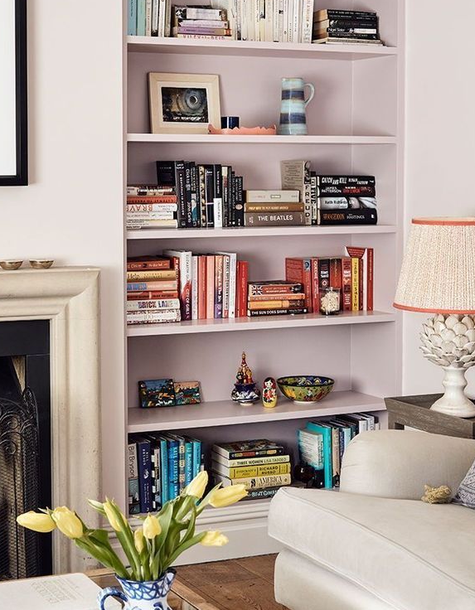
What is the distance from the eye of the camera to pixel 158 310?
4095 millimetres

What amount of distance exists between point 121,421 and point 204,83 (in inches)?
53.9

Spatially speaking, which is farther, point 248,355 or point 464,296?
point 248,355

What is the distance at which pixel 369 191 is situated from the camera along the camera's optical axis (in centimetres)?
443

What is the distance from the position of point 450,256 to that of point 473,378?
28.0 inches

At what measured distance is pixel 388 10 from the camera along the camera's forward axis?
4.33m

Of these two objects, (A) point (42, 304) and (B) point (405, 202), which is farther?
(B) point (405, 202)

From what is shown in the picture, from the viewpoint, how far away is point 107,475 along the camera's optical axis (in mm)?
3882

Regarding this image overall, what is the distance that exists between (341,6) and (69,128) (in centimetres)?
145

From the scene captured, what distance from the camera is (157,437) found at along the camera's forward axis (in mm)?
4203

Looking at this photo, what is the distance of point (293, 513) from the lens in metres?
2.96

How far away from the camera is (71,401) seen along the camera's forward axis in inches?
146

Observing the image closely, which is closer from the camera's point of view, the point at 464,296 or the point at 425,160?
the point at 464,296

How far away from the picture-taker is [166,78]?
13.8ft

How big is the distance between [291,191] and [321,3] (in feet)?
2.73

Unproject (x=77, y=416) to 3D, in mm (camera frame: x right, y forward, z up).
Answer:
(-545, 3716, -379)

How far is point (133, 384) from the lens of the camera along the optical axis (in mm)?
4302

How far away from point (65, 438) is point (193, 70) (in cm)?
155

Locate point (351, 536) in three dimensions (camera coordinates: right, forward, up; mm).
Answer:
(283, 2714, -578)

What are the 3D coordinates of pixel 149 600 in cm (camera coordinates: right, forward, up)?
(-16, 198, -54)

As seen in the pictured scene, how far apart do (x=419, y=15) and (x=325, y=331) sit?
4.46 ft
